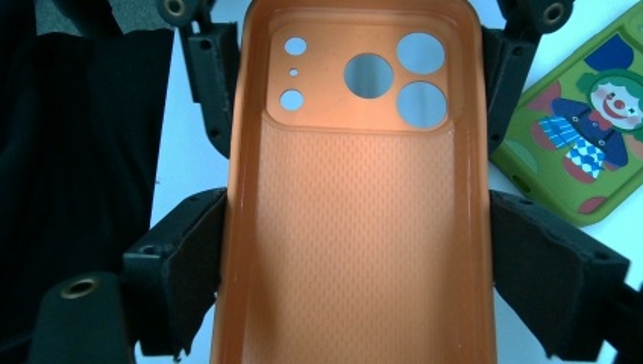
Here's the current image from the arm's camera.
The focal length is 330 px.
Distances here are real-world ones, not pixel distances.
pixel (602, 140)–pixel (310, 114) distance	17.4 cm.
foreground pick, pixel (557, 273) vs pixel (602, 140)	Pixel (557, 273).
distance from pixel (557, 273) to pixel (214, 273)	7.2 cm.
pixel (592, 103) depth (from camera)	18.1 cm.
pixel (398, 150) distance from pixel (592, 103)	16.0 cm.
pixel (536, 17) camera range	8.9 cm.
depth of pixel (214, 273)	7.8 cm.
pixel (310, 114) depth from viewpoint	9.6 cm.
